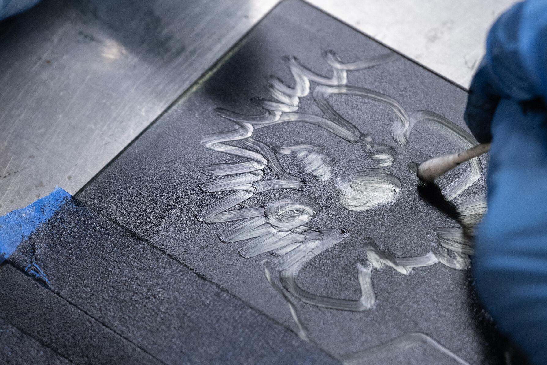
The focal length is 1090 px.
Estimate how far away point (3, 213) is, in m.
0.316
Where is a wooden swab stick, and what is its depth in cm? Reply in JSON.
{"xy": [447, 162], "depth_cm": 31.0}
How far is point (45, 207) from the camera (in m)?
0.315
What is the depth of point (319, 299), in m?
0.300
